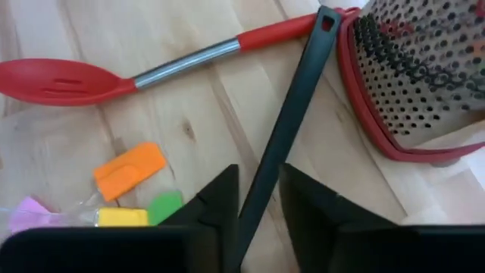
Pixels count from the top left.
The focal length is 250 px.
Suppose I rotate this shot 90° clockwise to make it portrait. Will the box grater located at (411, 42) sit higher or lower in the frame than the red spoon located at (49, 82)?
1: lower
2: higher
1

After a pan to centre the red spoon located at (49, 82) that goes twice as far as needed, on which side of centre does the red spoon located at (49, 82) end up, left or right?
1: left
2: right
2

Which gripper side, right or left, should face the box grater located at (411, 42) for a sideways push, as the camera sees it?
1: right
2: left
1

